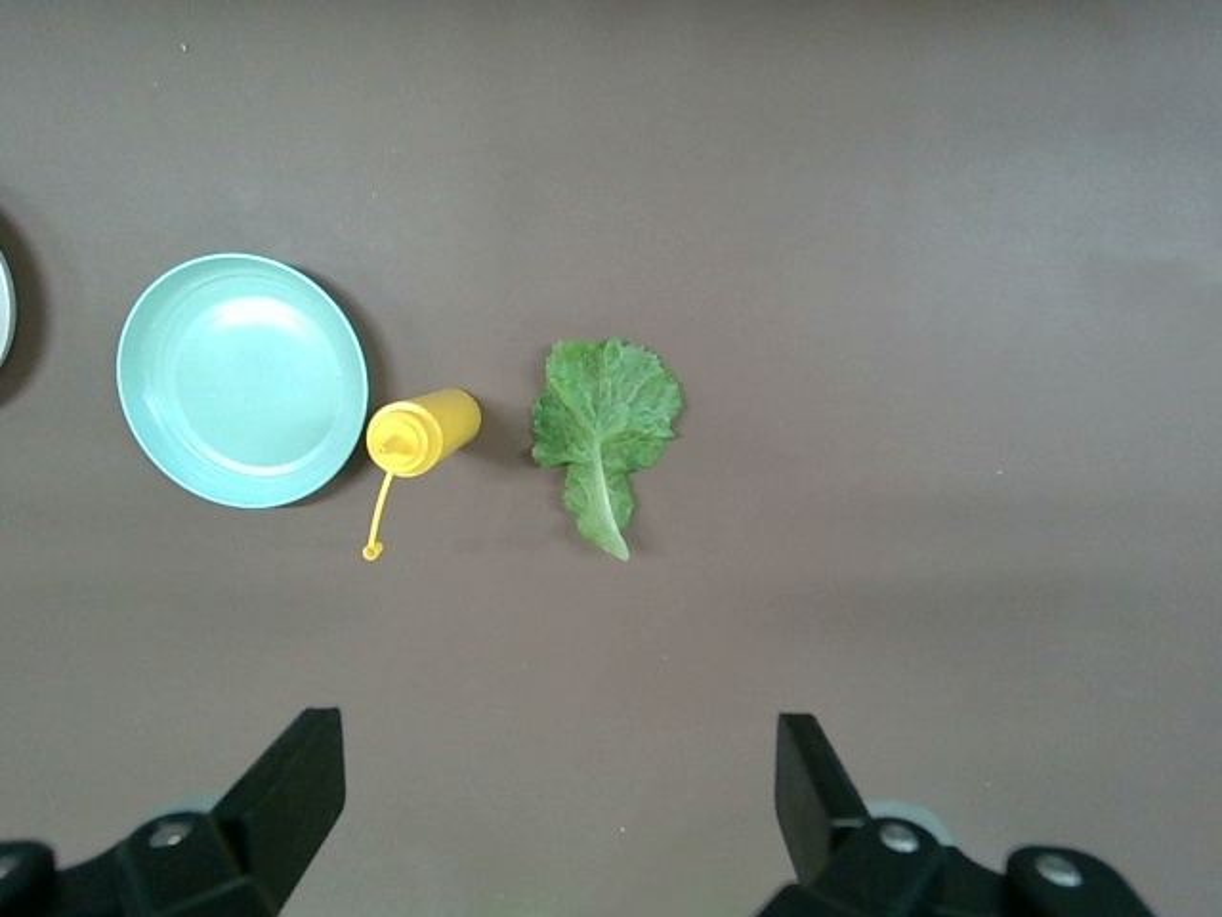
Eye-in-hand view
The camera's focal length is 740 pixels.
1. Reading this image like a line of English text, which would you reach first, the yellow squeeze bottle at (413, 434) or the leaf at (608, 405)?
the yellow squeeze bottle
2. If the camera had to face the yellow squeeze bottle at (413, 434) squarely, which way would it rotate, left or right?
left
